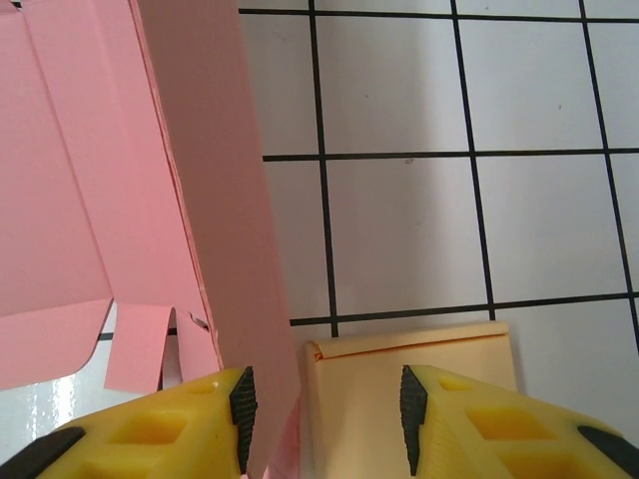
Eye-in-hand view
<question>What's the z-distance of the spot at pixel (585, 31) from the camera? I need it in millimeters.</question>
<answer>About 283 mm.</answer>
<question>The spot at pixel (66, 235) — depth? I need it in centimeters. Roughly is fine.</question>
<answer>Maybe 22 cm.</answer>
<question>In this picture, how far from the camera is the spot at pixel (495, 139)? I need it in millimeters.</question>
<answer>It's 262 mm away.</answer>
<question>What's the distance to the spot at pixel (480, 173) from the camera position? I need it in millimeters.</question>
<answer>Depth: 258 mm.</answer>
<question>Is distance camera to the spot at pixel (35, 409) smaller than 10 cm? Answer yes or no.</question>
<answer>no</answer>
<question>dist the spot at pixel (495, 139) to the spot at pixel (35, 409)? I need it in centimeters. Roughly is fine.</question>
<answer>roughly 32 cm</answer>
